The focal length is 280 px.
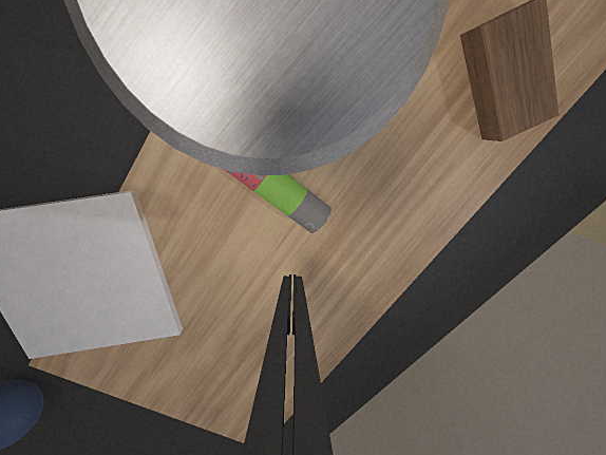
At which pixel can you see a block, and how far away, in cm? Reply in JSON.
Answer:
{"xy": [512, 71], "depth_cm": 14.8}

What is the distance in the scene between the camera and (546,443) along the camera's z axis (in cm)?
38.9

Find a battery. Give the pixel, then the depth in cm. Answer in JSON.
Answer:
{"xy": [288, 198], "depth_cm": 15.9}

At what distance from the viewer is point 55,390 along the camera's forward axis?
0.731 feet

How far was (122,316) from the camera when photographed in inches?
7.62

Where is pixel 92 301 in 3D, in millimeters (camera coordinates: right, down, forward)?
(-143, 50, 187)

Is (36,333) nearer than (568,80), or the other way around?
(568,80)

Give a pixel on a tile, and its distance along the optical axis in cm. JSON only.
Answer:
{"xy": [72, 272], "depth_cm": 17.8}

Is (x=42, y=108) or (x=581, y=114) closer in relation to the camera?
(x=42, y=108)

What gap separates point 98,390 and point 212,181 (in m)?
0.200

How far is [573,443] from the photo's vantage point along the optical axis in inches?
14.60

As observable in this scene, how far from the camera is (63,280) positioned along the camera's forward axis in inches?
7.06

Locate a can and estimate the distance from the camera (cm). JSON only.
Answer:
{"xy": [260, 52], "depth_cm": 4.5}

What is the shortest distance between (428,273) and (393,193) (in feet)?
0.246

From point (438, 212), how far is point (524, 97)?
80 millimetres

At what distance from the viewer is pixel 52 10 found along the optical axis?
134 mm

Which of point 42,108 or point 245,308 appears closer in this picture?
point 42,108

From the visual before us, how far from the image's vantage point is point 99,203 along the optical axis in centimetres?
16.4

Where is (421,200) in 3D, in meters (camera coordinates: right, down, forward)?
(0.082, -0.019, 0.191)

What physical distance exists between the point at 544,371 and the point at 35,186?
642 millimetres

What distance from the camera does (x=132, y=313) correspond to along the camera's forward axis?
0.193m

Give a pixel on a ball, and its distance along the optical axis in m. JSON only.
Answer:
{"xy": [0, 416], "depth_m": 0.185}
